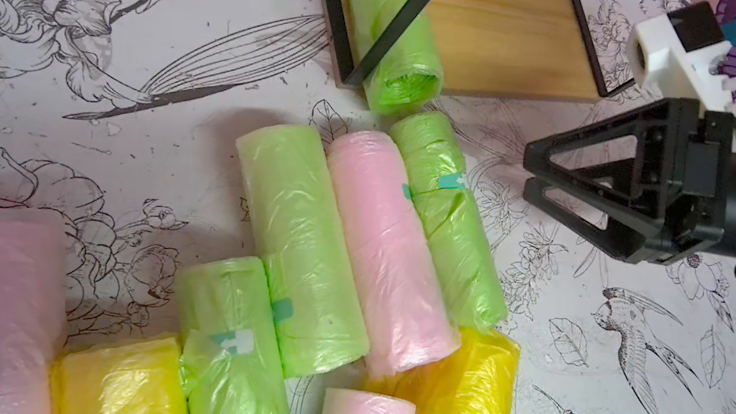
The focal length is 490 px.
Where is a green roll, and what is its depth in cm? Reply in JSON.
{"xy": [423, 135], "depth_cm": 33.3}
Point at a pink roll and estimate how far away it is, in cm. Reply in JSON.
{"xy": [413, 336], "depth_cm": 28.7}
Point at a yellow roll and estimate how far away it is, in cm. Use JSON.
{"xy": [456, 390], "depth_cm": 29.3}
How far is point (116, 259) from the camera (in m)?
0.263
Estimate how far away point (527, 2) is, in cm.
47.8
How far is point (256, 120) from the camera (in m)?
0.322
